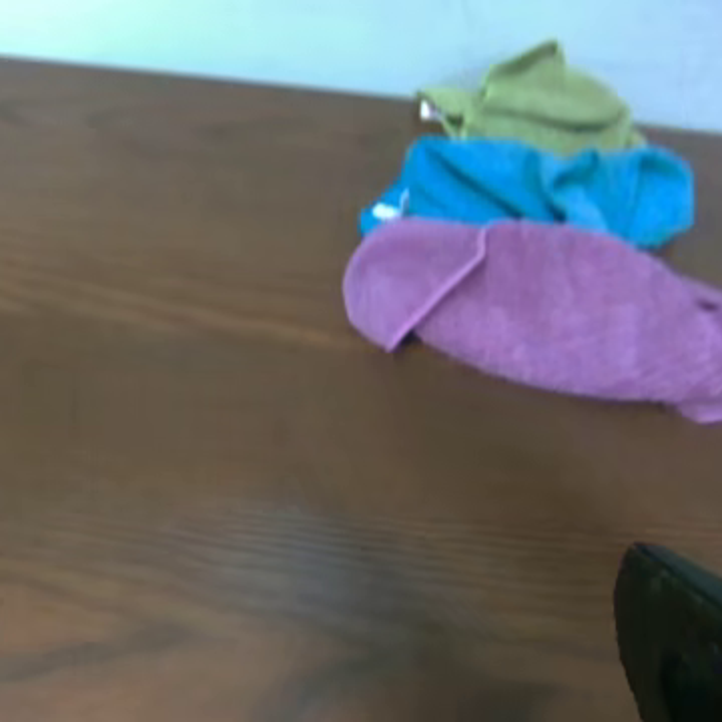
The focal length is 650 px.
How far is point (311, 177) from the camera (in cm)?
52.9
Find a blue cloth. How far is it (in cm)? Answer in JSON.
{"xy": [482, 181], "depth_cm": 46.9}
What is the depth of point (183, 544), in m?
0.313
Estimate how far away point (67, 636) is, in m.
0.282
